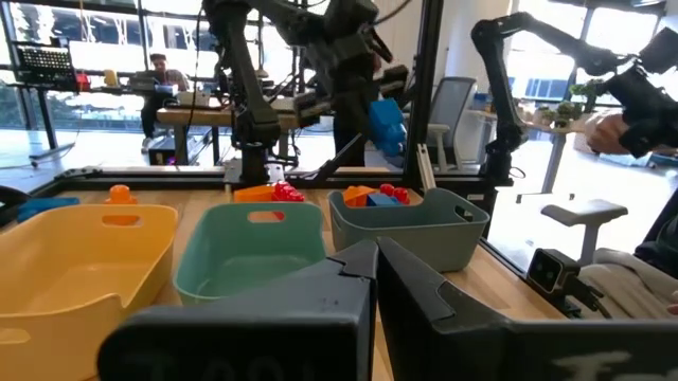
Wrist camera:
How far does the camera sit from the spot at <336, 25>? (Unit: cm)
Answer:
50.4
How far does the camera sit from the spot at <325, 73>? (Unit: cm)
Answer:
50.7
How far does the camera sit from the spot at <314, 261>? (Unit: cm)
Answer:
45.7
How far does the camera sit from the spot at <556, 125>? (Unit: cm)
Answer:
337.9
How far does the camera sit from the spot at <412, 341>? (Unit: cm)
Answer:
6.7
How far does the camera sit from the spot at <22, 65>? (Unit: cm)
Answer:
323.8
